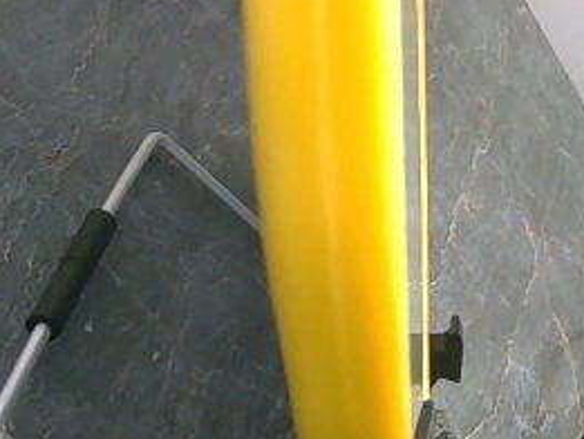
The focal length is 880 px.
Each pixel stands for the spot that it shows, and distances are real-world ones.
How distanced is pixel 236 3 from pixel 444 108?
17.2cm

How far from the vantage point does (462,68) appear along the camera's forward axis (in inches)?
23.58

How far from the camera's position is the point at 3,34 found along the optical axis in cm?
32.4

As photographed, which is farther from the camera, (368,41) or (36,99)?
(36,99)

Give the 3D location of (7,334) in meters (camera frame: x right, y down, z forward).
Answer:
(-0.084, 0.035, 0.270)

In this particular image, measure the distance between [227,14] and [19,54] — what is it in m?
0.13

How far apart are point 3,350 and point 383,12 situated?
241mm

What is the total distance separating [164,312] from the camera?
0.32 m

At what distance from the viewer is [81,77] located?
13.40 inches

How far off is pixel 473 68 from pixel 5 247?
16.06 inches

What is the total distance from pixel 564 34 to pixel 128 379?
60.9 centimetres

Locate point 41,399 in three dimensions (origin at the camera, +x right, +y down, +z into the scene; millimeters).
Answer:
(-74, 54, 267)

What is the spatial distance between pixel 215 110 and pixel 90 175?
0.267 feet

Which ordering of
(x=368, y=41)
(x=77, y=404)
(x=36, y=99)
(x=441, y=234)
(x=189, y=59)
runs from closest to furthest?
(x=368, y=41) < (x=77, y=404) < (x=36, y=99) < (x=189, y=59) < (x=441, y=234)

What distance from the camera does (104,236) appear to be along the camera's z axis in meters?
0.31

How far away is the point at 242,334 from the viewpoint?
0.34m

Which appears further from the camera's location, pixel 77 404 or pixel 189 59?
pixel 189 59

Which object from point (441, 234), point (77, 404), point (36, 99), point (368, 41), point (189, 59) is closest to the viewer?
point (368, 41)

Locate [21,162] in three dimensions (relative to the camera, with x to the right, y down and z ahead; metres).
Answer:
(-0.087, -0.018, 0.303)

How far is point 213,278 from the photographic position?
1.116ft

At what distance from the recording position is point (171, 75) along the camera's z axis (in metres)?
0.38

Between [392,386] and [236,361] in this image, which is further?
[236,361]

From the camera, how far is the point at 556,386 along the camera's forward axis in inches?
19.89
